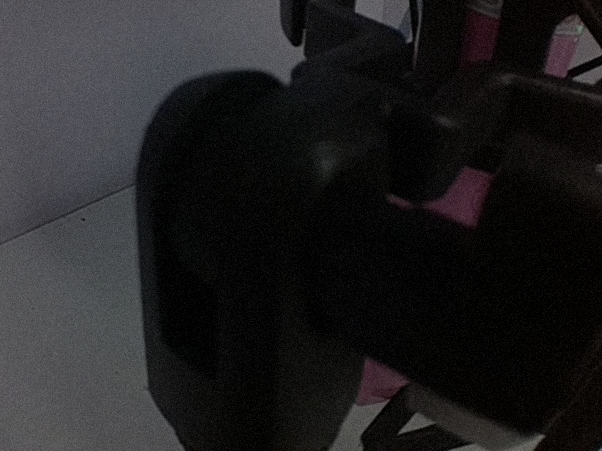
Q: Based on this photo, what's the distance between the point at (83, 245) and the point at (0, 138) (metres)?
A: 0.150 m
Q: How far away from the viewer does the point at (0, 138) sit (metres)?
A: 0.456 m
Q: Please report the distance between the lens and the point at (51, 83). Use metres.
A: 0.475 m
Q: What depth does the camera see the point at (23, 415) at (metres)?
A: 0.324 m
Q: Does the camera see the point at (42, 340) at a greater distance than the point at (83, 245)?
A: no
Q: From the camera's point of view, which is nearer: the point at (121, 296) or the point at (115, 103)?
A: the point at (121, 296)
